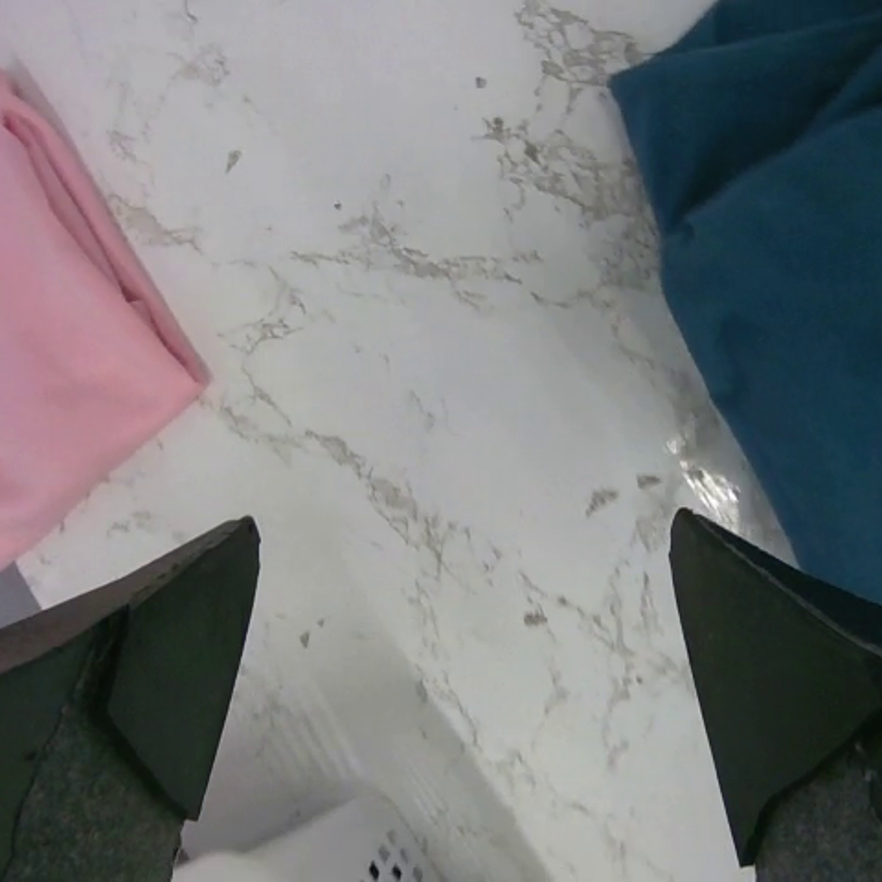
Work out how far the gripper fingertips are from the teal cloth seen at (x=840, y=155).
14.0 centimeters
